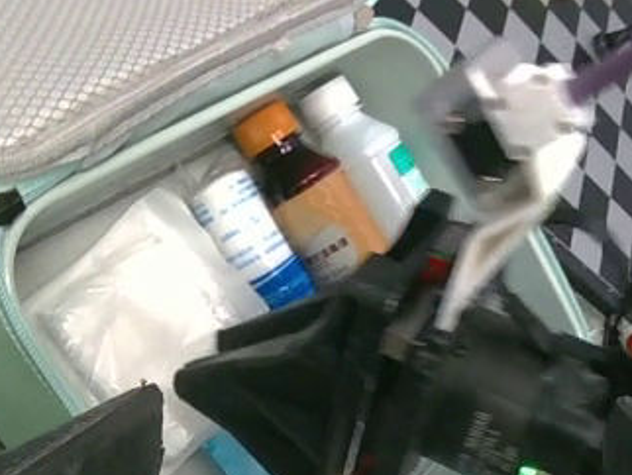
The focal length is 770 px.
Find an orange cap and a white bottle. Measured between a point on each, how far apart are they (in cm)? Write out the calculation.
Orange cap: pixel (271, 122), depth ~ 36.0 cm
White bottle: pixel (368, 148), depth ~ 39.0 cm
Gap across the image ~ 4.4 cm
Depth gap = 39.0 - 36.0 = 3.0 cm
Distance = sqrt(gap across the image**2 + depth gap**2) = sqrt(4.4**2 + 3.0**2) = 5.3 cm
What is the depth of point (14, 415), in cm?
26.4
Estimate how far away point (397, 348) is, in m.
0.22
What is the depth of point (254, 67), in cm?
30.3
